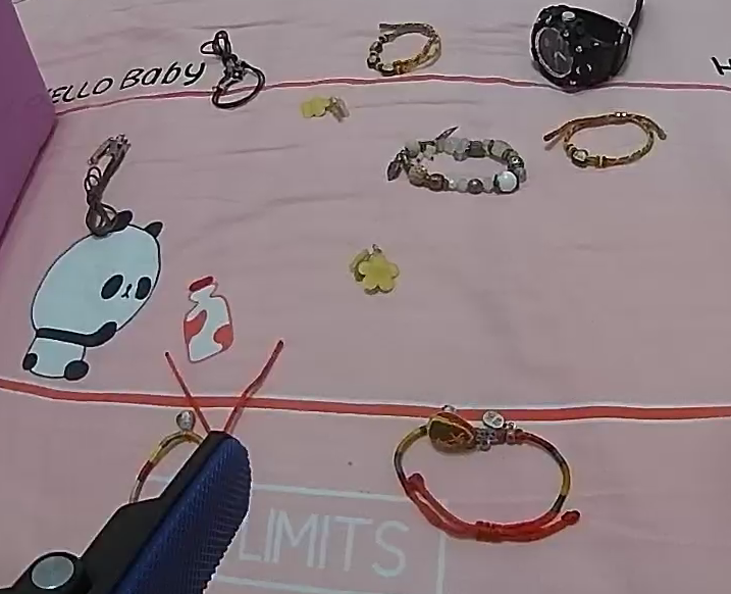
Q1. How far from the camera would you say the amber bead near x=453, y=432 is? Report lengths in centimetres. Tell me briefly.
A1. I'd say 26.0 cm.

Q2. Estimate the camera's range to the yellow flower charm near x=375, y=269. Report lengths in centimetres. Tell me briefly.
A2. About 32.7 cm.

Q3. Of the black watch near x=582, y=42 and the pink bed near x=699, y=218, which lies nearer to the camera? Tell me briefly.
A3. The pink bed sits closer.

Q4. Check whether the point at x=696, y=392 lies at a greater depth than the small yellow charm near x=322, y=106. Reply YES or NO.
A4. NO

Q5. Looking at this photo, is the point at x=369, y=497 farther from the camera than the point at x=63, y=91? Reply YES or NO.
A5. NO

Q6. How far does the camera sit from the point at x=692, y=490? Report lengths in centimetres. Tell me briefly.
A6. That's 23.3 cm.

